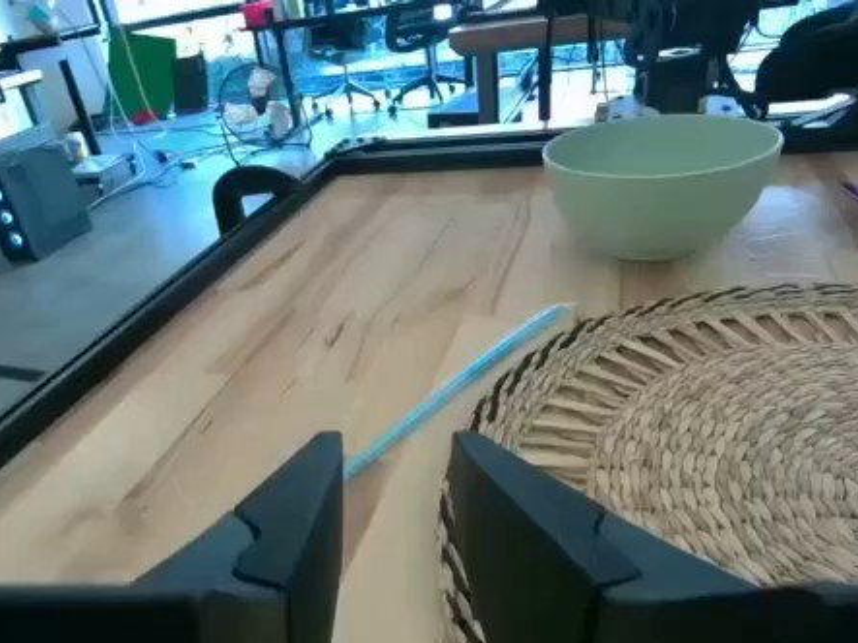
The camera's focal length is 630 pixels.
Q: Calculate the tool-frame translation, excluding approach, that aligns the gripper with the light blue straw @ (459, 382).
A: right by 56 mm, down by 82 mm
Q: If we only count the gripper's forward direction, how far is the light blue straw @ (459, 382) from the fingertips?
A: about 235 mm
